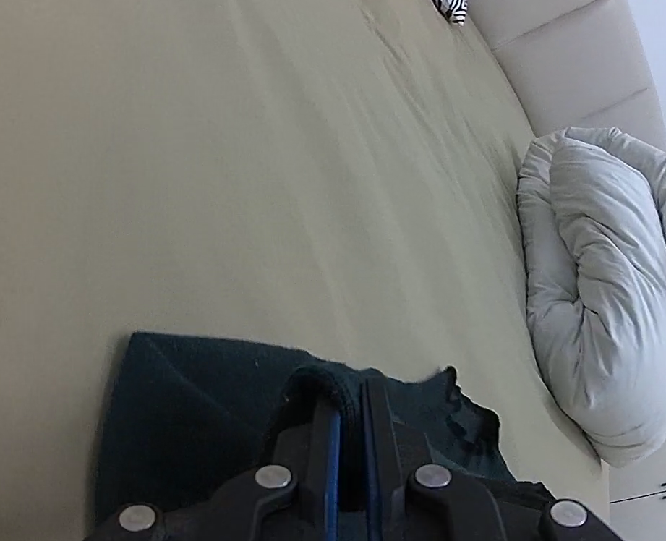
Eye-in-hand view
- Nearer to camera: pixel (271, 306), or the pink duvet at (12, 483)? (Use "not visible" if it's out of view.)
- not visible
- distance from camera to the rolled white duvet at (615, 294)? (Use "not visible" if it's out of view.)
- About 57 cm.
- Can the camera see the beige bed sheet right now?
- Yep
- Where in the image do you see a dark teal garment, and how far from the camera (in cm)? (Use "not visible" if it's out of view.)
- (181, 409), 15 cm
